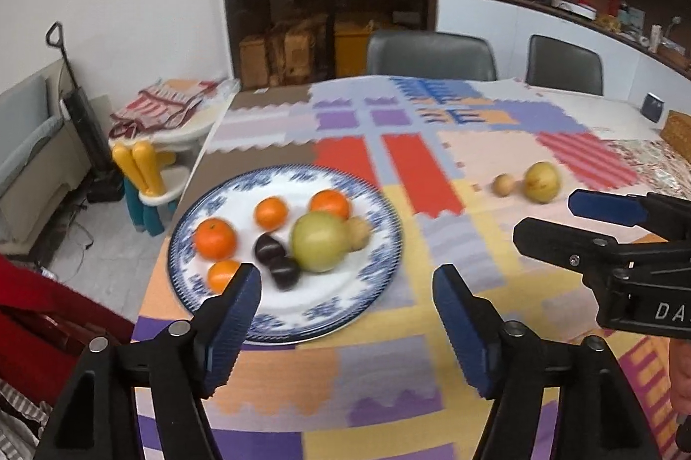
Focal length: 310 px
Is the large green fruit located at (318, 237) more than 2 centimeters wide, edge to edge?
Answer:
Yes.
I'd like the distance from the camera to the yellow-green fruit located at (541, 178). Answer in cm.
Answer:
29.7 centimeters.
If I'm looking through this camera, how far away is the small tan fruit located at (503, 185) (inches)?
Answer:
12.5 inches.
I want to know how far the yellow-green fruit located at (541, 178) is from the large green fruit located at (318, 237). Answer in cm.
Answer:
25.8 centimeters.
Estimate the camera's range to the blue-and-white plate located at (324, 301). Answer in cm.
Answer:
22.1 centimeters.
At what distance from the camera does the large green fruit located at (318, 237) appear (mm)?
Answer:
228 millimeters.
